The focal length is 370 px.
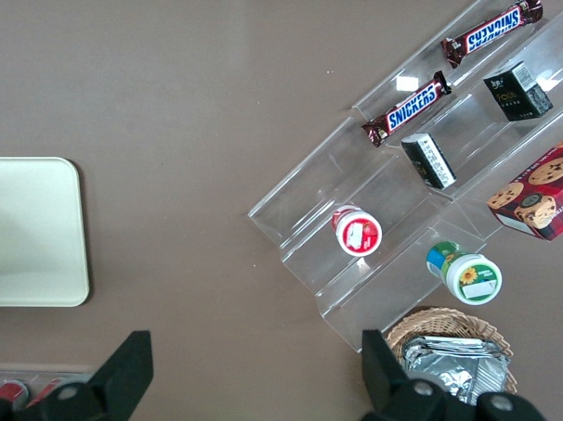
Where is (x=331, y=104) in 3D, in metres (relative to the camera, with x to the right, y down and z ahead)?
(0.079, -0.170, 0.586)

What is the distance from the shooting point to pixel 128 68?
582 mm

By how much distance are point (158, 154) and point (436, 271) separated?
0.451 m

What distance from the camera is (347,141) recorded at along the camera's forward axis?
594 millimetres

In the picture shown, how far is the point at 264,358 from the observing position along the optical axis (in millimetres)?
665

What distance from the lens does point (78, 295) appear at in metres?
0.646

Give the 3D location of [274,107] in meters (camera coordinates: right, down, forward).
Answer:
(-0.011, -0.166, 0.588)

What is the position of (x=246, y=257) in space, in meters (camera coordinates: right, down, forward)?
(-0.060, 0.080, 0.632)

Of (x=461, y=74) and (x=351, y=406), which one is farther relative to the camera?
(x=351, y=406)

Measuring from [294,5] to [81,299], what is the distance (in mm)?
602

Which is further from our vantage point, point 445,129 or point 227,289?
point 227,289

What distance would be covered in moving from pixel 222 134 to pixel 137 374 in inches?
19.91

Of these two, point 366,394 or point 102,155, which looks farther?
point 366,394

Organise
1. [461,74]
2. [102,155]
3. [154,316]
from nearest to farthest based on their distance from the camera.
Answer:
[461,74] → [102,155] → [154,316]

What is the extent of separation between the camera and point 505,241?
2.045 feet

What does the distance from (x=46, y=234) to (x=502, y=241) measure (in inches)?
30.30

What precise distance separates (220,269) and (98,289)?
218 mm

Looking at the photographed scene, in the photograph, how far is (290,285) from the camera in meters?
0.641

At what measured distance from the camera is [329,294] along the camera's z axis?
21.24 inches

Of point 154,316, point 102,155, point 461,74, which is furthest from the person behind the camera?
point 154,316

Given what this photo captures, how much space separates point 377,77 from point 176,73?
317 millimetres

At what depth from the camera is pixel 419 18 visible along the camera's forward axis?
1.851 ft

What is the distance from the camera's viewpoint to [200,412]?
683 millimetres
